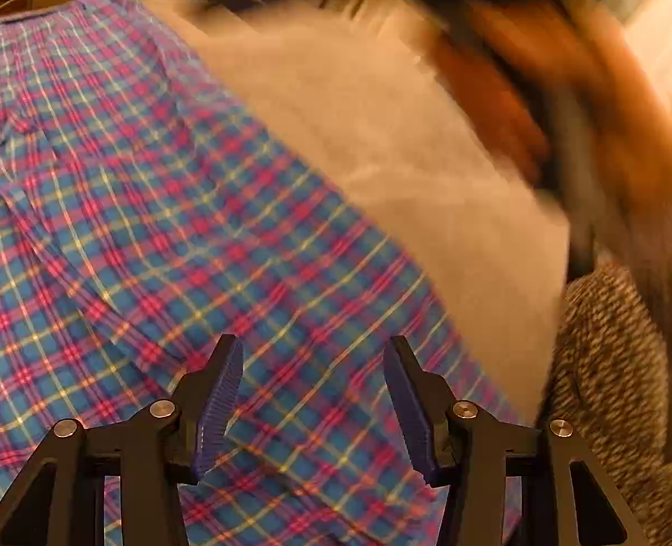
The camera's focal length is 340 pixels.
Tell me how far into the scene pixel (x=423, y=395) sits, measured from the camera. A rough figure will do.

9 centimeters.

Pixel (x=165, y=423) and pixel (x=423, y=395): distance? A rough figure will do.

7 centimeters.

Guess how far pixel (x=179, y=417) is from the lens. A rough figure will do.

7 centimeters.

Pixel (x=487, y=430) is it farther from camera than pixel (x=231, y=359)?

No.

I want to know how far pixel (x=195, y=474) is from the camera. A rough figure will do.

6 centimeters.

What depth would a depth sensor at the camera report for pixel (x=165, y=423)? A rough figure will do.

7 centimeters.

